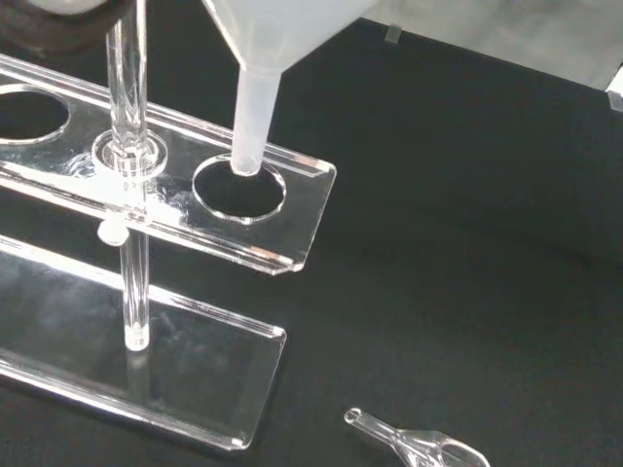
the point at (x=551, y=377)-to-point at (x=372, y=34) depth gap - 30.1 cm
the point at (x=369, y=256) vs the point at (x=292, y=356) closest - The point at (x=292, y=356)
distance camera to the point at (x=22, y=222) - 48.0 cm
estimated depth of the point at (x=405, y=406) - 44.1 cm
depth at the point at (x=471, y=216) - 59.3 cm
